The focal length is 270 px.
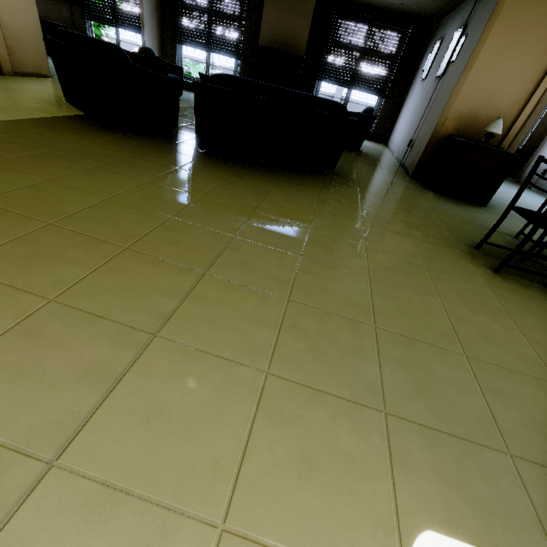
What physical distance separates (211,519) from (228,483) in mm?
90

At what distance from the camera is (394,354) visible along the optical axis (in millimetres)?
1376

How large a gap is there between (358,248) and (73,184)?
2.30 metres

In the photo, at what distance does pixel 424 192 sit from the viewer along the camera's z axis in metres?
4.35

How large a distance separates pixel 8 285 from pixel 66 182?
1.23 meters

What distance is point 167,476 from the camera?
0.79m

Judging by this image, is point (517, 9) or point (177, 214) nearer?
point (177, 214)

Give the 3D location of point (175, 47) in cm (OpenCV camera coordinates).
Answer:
(-292, -675, 816)

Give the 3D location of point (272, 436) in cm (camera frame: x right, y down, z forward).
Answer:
(0, 56, 94)

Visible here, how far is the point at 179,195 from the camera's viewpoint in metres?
2.34

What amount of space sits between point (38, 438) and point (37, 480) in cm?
12

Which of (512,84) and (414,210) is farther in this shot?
(512,84)

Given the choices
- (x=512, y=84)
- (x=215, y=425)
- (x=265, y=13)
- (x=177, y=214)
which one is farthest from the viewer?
(x=265, y=13)

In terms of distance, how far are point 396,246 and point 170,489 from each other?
2330 millimetres

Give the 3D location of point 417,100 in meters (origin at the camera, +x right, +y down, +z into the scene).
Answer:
(3.28, -3.95, 6.24)

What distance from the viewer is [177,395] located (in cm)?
99

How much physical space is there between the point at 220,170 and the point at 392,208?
2.09 metres

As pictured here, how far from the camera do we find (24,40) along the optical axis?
4.88 m

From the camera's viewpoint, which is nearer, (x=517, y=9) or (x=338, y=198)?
(x=338, y=198)

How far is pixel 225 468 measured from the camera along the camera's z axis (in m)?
0.84

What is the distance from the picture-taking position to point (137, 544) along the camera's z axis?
2.21ft

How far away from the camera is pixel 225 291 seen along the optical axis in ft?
4.86

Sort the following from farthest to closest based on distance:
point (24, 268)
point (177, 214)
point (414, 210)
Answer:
point (414, 210), point (177, 214), point (24, 268)
